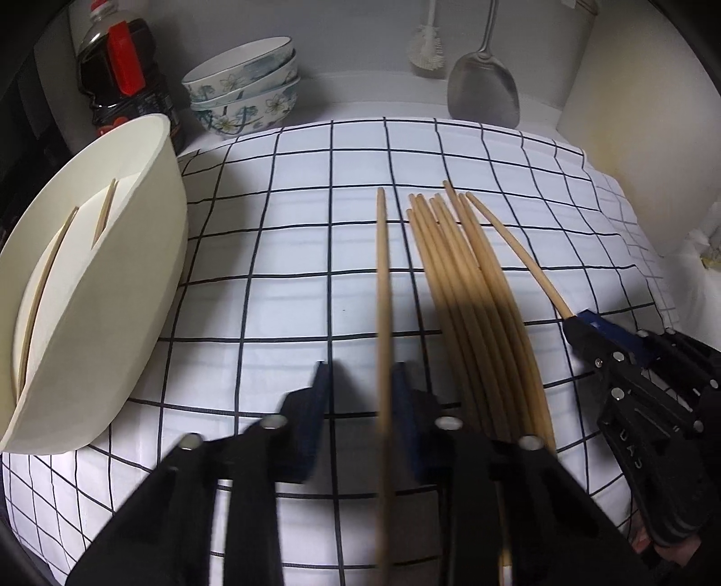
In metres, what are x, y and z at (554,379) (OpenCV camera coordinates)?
(0.110, 0.044, 0.125)

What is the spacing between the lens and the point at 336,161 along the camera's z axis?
0.198 meters

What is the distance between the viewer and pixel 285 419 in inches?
3.09

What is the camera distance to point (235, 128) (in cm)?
20.4

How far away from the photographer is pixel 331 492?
0.101 meters

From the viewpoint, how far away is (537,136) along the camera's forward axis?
21.0 cm

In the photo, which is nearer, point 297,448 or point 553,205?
point 297,448

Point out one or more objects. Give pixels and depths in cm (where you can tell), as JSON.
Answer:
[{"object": "outer chopstick", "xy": [518, 253], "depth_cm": 16.6}, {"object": "dark bottle", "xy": [122, 81]}, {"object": "cream holder", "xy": [135, 253], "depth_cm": 9.0}, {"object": "metal spatula", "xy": [485, 95], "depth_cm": 20.6}, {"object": "lone chopstick", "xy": [383, 271], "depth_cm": 15.6}, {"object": "checked cloth", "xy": [293, 226], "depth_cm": 17.3}]

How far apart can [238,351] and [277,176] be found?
0.138 meters

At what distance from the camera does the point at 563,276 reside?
0.517ft

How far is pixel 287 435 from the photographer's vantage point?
73mm

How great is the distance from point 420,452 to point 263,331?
10.0 centimetres

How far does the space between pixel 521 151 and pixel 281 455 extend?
0.984ft

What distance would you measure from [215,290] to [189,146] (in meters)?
0.242

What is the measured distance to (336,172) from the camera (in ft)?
0.644

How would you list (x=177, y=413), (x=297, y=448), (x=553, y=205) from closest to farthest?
(x=297, y=448)
(x=177, y=413)
(x=553, y=205)

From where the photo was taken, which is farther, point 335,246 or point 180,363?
point 335,246

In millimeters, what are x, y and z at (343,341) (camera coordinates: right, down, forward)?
(-9, 20, 137)
